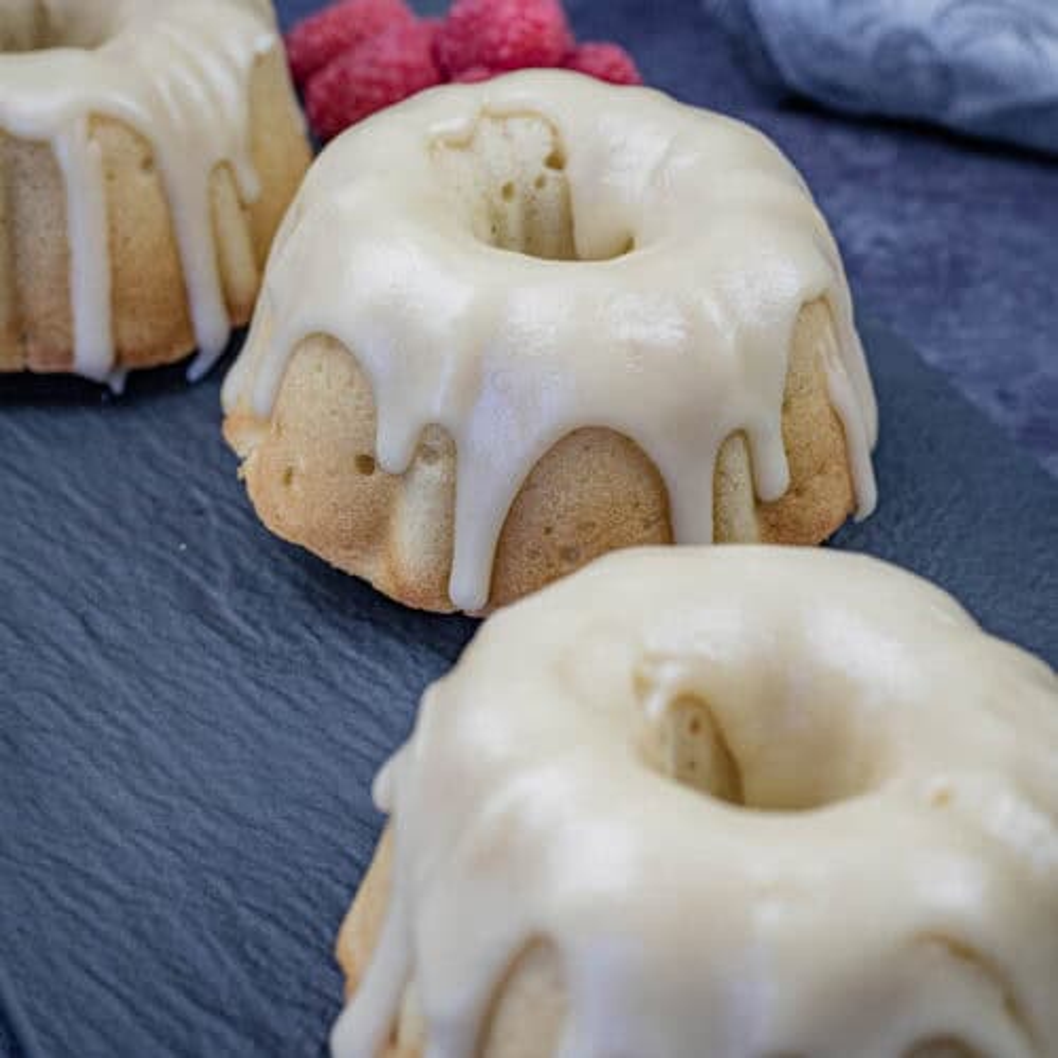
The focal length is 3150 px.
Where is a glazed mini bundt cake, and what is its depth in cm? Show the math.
Location: (549, 343)
Opposite edges: (231, 375), (847, 318)
Size in the image = √((847 − 231)² + (375 − 318)²) = 619 px
Real size ≈ 8.8 cm
Depth = focal length × real size ÷ size in the image = 3150 × 8.8 ÷ 619 = 44.8 cm
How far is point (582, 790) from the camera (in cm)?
35.7
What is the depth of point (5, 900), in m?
0.414
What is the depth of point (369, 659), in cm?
45.2
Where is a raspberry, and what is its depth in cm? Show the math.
Location: (371, 77)
Opposite edges: (309, 117), (434, 34)
Size in the image = √((434 − 309)² + (117 − 34)²) = 150 px
Real size ≈ 2.6 cm
Depth = focal length × real size ÷ size in the image = 3150 × 2.6 ÷ 150 = 54.6 cm
